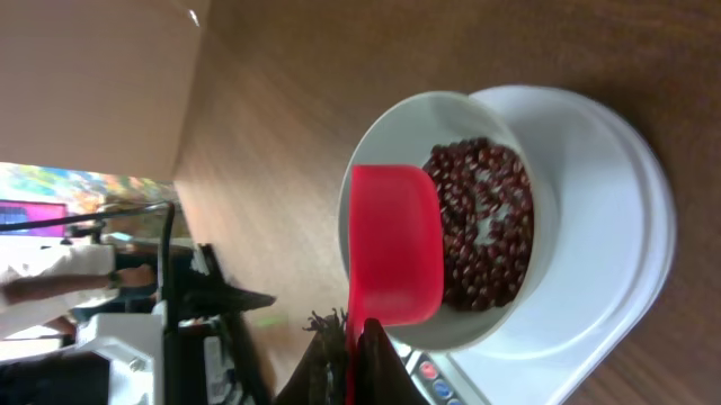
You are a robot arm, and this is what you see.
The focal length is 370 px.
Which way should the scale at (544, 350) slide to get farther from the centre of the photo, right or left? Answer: right
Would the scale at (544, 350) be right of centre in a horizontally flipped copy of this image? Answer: no
